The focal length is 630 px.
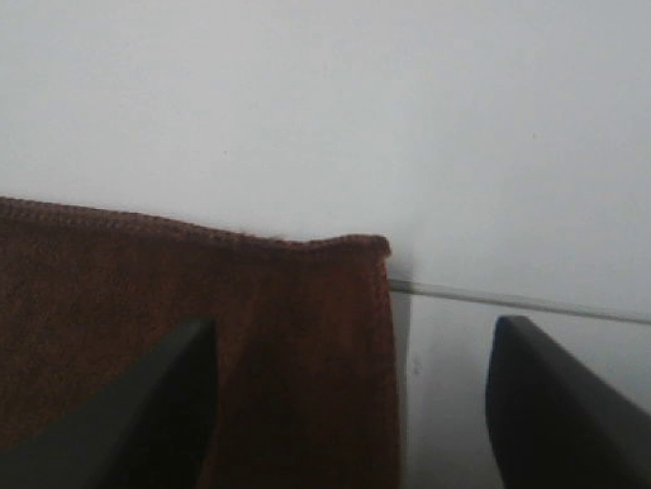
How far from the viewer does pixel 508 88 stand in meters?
0.19

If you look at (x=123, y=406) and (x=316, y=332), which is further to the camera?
(x=316, y=332)

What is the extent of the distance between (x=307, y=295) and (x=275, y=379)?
0.074 feet

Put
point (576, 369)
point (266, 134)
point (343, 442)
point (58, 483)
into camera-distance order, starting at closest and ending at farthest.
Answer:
1. point (58, 483)
2. point (576, 369)
3. point (343, 442)
4. point (266, 134)

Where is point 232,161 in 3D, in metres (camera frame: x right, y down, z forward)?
(-0.028, -0.025, 0.188)

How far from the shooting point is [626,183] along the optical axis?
172mm

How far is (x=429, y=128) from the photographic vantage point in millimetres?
188

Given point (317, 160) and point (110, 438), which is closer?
point (110, 438)

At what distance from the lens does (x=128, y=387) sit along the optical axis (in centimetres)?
9.2

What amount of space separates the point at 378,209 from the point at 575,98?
7.2cm

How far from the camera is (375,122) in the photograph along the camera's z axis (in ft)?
0.63

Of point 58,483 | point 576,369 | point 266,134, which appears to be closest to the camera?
point 58,483

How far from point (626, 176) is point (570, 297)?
0.04m

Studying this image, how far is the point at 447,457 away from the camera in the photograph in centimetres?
14.2

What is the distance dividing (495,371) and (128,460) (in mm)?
66

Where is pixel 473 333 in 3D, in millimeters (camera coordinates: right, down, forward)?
(36, 22, 155)

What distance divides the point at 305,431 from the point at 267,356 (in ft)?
0.06

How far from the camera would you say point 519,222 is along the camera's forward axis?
16.8 centimetres

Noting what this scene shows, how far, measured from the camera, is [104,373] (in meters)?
0.15

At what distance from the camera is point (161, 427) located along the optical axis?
92 millimetres

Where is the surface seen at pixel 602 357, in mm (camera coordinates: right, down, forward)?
(65, 26, 148)

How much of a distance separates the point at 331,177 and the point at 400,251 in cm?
3.1

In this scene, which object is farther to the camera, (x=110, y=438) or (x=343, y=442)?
(x=343, y=442)
